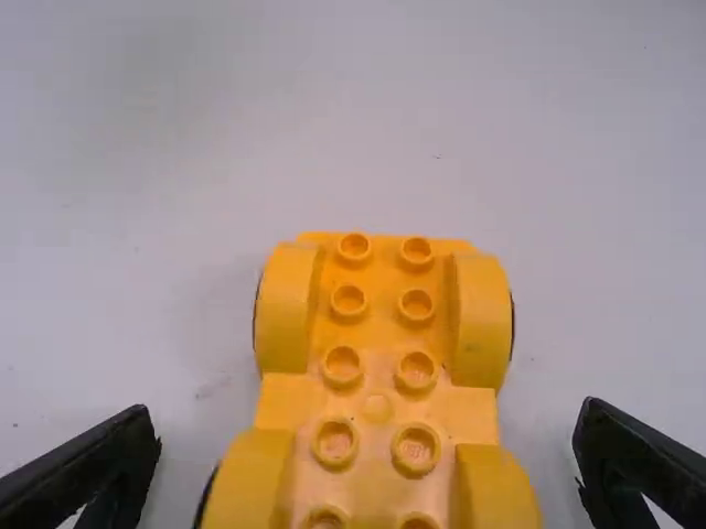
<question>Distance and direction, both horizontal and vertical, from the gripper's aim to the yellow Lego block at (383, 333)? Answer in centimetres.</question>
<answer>right: 0.4 cm, then up: 1.4 cm</answer>
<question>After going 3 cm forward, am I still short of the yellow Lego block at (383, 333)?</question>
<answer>no</answer>
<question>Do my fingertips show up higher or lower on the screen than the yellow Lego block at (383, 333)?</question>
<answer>lower</answer>
